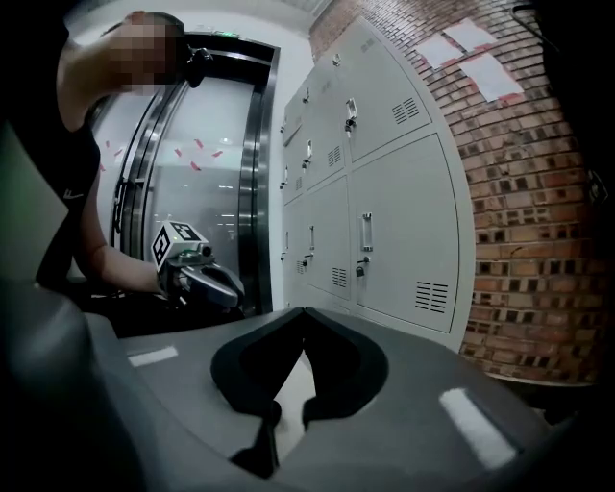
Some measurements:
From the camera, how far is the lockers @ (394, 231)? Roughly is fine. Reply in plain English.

328 millimetres, roughly.

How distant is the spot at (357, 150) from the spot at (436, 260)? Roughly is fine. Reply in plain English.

approx 392 millimetres

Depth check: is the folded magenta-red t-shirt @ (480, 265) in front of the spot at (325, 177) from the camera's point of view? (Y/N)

There isn't a folded magenta-red t-shirt in this view.

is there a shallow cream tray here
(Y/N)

N

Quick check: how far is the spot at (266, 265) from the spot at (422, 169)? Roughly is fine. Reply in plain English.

That's roughly 843 millimetres.

